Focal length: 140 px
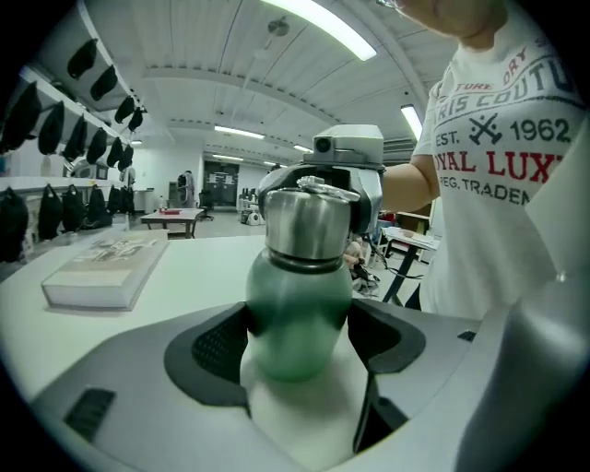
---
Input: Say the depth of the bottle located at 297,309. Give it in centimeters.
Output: 7.9 cm
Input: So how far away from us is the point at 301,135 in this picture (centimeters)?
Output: 360.9 cm
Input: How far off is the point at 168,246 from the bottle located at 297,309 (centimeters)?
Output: 38.8 cm
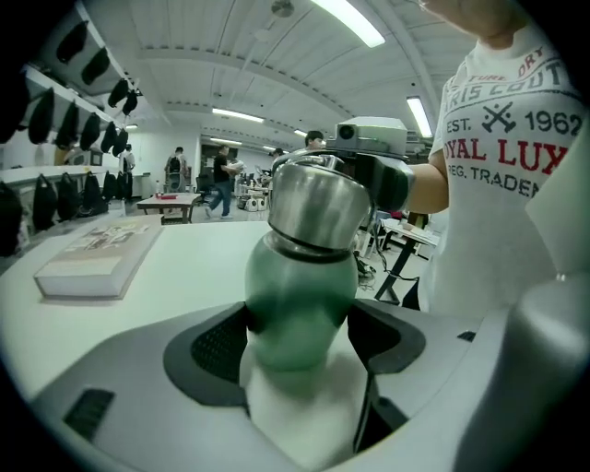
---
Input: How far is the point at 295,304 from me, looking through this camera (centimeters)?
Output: 7.7 cm
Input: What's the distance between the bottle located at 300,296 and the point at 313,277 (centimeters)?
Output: 1.4 cm
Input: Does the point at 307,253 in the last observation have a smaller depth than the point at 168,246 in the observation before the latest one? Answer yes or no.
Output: Yes
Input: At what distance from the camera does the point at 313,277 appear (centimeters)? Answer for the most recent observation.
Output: 7.6 cm
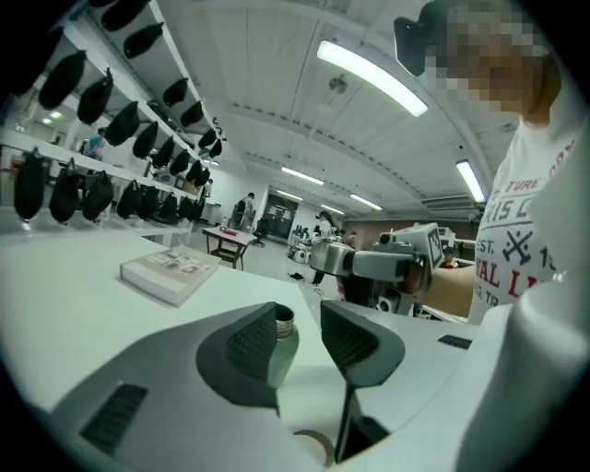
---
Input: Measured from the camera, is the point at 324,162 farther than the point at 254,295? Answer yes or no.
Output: Yes
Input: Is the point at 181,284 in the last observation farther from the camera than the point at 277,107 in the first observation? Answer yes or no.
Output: No
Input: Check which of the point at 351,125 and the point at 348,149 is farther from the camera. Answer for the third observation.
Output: The point at 348,149
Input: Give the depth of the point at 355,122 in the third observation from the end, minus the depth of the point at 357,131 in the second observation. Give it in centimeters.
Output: 236.4 cm
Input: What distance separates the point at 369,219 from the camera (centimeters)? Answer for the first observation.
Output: 6.9 cm
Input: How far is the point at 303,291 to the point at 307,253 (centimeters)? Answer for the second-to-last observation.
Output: 2.3 cm
